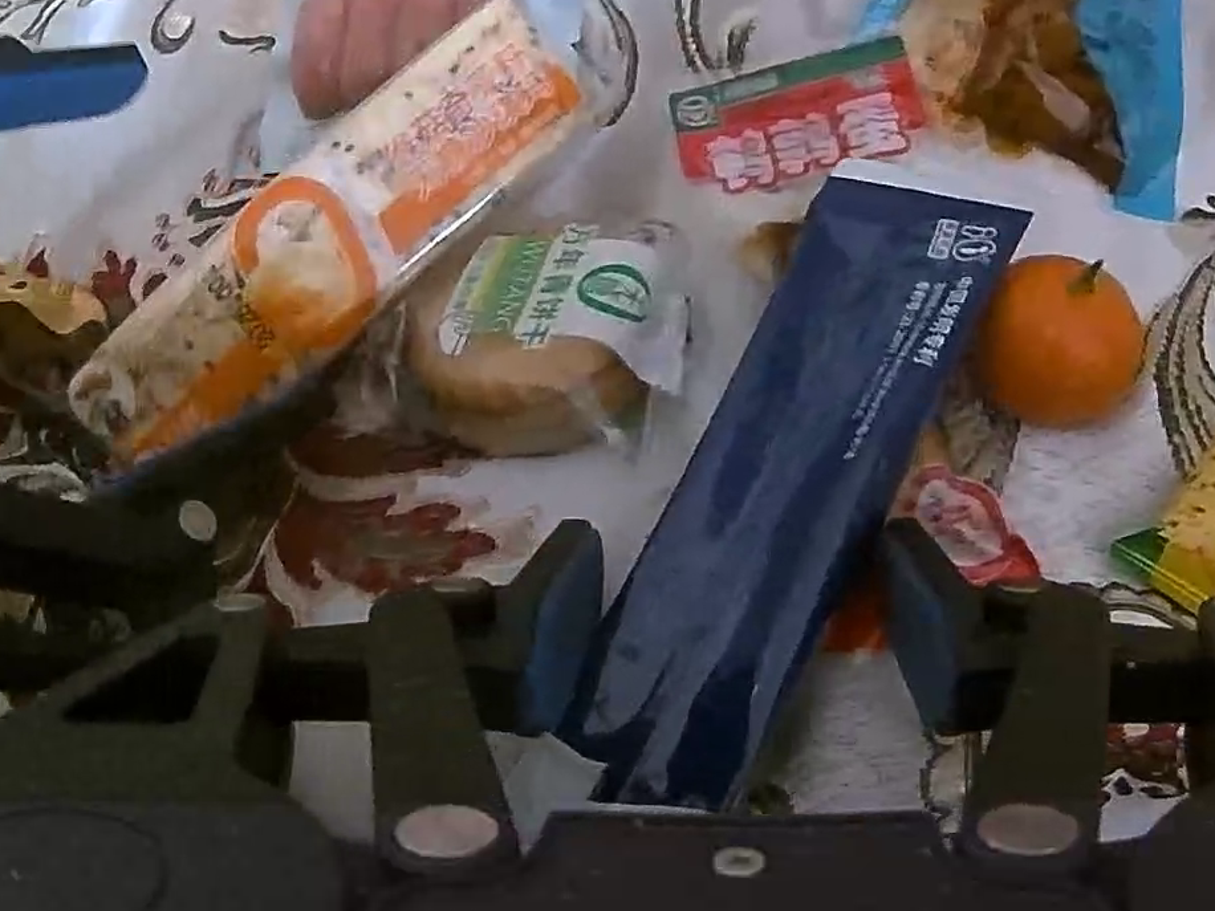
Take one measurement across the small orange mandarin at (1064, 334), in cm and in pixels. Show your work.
True span ≈ 3.4 cm
Edges: (1036, 426), (1087, 263)
Span in the image = √((1087 - 1036)² + (426 - 263)²) = 171 px
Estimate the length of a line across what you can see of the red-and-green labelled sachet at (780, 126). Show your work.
True span ≈ 6.1 cm
Edges: (677, 156), (916, 87)
Span in the image = √((916 - 677)² + (156 - 87)²) = 249 px
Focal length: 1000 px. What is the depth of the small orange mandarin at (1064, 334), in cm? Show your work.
Depth = focal length · true span / span in the image = 1000 · 3.4 / 171 = 19.9 cm
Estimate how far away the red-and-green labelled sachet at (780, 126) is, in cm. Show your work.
Depth = focal length · true span / span in the image = 1000 · 6.1 / 249 = 24.5 cm
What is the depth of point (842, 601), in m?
0.14
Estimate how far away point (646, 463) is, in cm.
19.1
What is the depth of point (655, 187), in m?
0.24
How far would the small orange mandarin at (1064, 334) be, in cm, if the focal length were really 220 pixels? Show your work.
Depth = focal length · true span / span in the image = 220 · 3.4 / 171 = 4.4 cm
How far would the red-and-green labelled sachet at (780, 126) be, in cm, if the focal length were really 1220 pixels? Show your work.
Depth = focal length · true span / span in the image = 1220 · 6.1 / 249 = 29.9 cm
